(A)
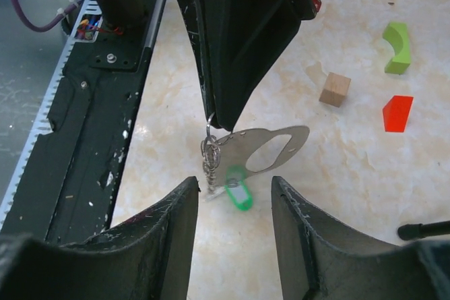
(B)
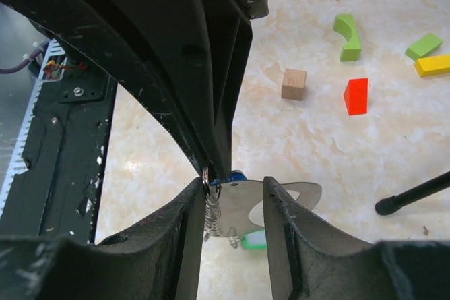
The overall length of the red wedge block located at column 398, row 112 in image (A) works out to 1.9 inches.
